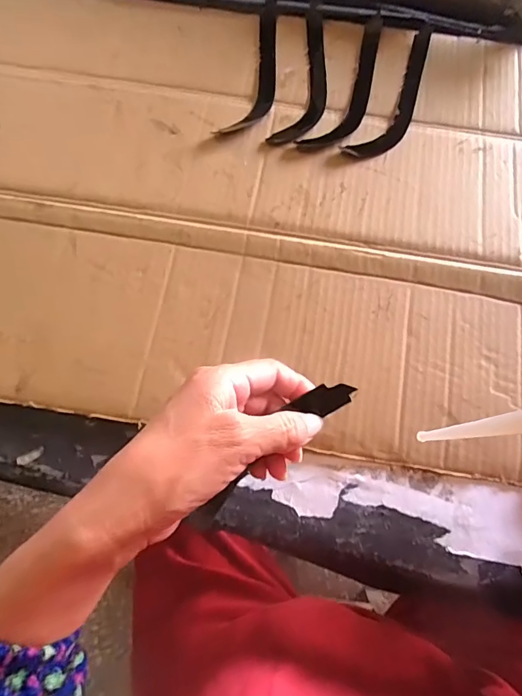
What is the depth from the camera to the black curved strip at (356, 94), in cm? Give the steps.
Edge pixels: (379, 15), (300, 151)
Actual span across the view ≈ 16.4 cm
Span in pixels = √((379 − 300)² + (151 − 15)²) = 157 px
Focal length ≈ 430 px
Distance from the camera = focal length × actual span ÷ span in pixels = 430 × 16.4 ÷ 157 = 44.9 cm
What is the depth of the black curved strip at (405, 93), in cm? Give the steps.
Edge pixels: (430, 26), (346, 156)
Actual span across the view ≈ 16.3 cm
Span in pixels = √((430 − 346)² + (156 − 26)²) = 155 px
Distance from the camera = focal length × actual span ÷ span in pixels = 430 × 16.3 ÷ 155 = 45.2 cm
